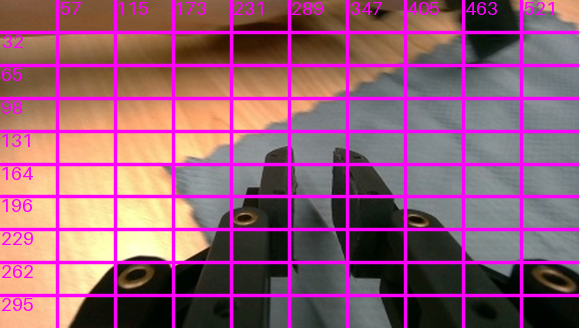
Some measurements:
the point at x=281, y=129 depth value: 14.3 centimetres
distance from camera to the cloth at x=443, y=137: 14.2 centimetres
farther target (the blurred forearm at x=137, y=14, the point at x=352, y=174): the blurred forearm at x=137, y=14
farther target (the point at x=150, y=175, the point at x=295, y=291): the point at x=150, y=175
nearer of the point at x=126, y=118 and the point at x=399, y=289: the point at x=399, y=289
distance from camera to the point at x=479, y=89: 15.9 centimetres
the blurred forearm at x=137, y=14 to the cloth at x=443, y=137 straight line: 15.6 centimetres
